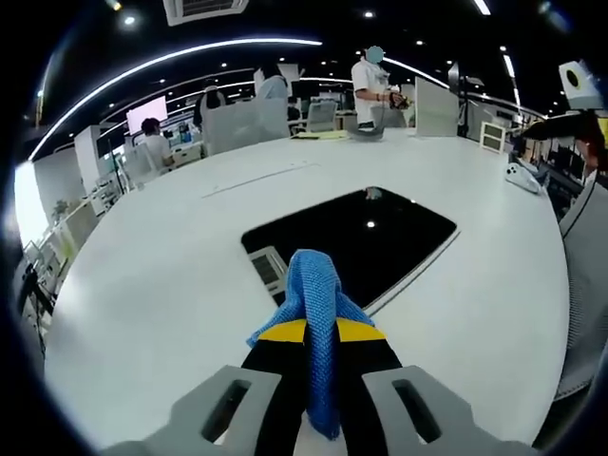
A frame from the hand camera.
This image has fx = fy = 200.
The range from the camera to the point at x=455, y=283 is 6 in.
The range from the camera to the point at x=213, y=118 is 34 in.
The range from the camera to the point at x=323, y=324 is 4 in.
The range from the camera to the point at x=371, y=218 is 9 in.
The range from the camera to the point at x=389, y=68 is 173 in.
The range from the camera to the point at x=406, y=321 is 5 in.
